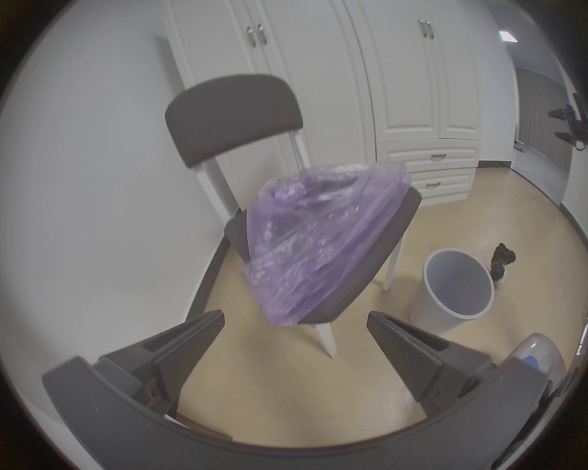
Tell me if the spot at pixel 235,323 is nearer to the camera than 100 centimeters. yes
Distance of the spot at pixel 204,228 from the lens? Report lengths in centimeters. 86.4 centimeters
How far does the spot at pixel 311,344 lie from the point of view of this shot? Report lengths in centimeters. 49.9 centimeters
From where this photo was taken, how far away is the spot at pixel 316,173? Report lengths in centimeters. 34.8 centimeters
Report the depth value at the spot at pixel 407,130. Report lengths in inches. 23.0 inches
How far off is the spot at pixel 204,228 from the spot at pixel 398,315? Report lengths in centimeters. 104.9 centimeters
